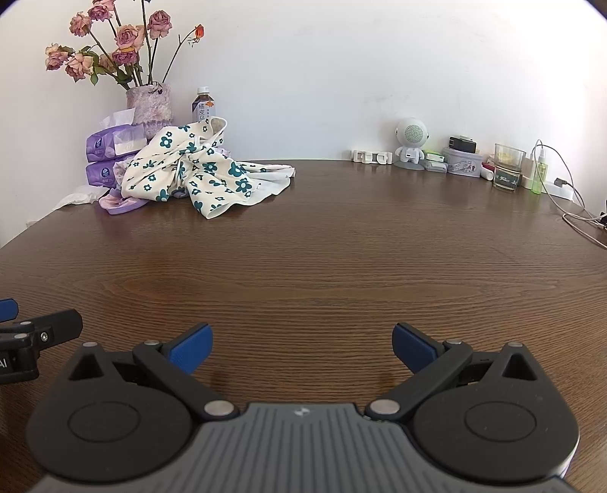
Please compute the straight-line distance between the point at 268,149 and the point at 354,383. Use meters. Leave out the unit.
0.682
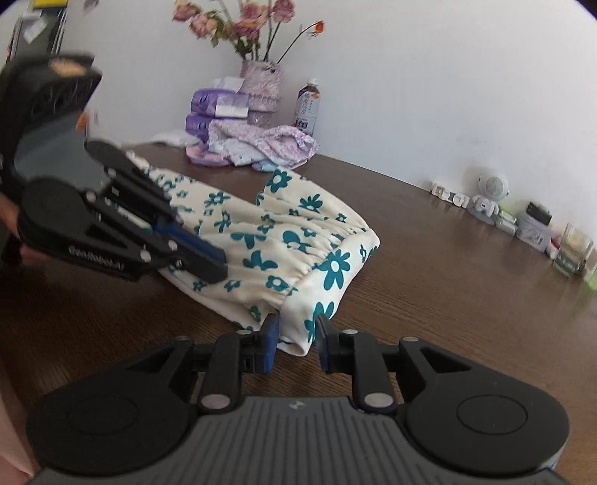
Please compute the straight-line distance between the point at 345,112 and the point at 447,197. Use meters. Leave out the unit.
0.354
